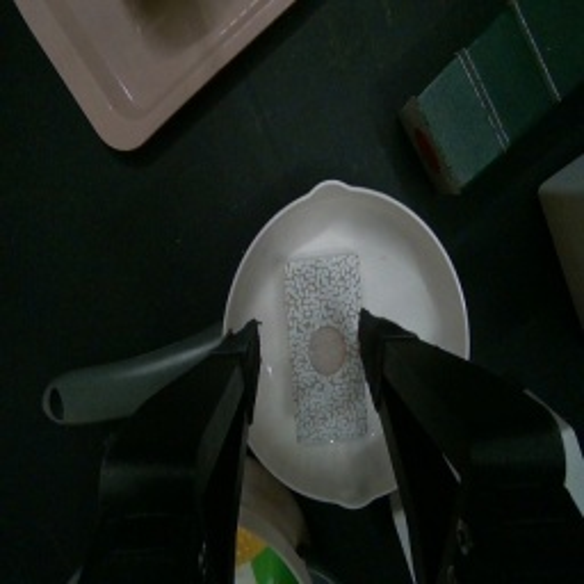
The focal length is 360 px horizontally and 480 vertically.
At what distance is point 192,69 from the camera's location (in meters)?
0.17

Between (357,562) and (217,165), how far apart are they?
18.0cm

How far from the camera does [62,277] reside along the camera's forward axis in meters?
0.19

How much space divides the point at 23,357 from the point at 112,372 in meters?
0.07

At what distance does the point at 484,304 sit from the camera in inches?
7.17

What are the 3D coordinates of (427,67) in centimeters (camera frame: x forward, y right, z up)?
(17.2, 6.6, 8.2)

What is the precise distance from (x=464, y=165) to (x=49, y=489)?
0.25 m

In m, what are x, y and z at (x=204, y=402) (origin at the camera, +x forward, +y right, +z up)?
(0.088, -0.021, -0.020)

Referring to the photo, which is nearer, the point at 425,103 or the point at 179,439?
the point at 179,439

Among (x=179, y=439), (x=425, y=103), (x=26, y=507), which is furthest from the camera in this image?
(x=26, y=507)

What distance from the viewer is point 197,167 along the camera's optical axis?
0.600 ft

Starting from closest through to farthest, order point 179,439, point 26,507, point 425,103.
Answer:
point 179,439, point 425,103, point 26,507

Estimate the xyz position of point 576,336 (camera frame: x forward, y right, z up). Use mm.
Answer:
(181, 145, -17)

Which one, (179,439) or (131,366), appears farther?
(131,366)

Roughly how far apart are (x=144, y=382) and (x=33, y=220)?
9.3cm

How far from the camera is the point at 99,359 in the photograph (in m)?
0.20

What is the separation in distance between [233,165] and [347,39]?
0.237 ft

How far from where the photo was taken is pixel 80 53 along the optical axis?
170 millimetres

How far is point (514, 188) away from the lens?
0.18 meters

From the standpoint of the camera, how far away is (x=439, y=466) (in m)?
0.11

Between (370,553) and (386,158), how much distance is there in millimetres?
161

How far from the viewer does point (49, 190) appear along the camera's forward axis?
189 millimetres
